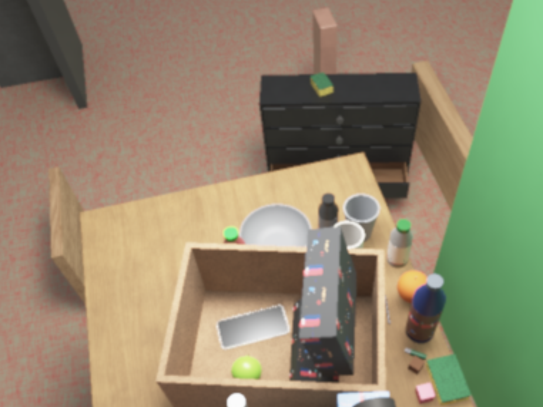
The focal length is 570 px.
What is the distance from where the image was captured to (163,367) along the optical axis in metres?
0.991

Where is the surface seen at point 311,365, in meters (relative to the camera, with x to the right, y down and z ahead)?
(0.073, 0.302, 1.030)

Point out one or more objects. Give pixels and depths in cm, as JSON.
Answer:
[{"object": "bottle", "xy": [425, 310], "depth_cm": 105.2}, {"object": "box", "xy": [329, 303], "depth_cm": 93.1}, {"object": "cup", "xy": [362, 211], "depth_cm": 134.1}]

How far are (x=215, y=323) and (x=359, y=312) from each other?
316mm

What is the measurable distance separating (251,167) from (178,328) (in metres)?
1.737

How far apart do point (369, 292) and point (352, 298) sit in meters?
0.161

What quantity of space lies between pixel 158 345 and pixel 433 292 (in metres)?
0.591

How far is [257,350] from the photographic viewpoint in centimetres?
117.6

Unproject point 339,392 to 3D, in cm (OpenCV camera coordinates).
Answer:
(11.7, 32.6, 94.2)

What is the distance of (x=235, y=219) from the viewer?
4.633 feet

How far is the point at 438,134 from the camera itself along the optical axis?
2488 mm

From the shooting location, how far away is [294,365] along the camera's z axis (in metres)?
1.032

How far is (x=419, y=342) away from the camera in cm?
115.2

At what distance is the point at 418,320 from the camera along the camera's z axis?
1091mm

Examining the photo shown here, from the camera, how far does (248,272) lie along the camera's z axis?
1208mm
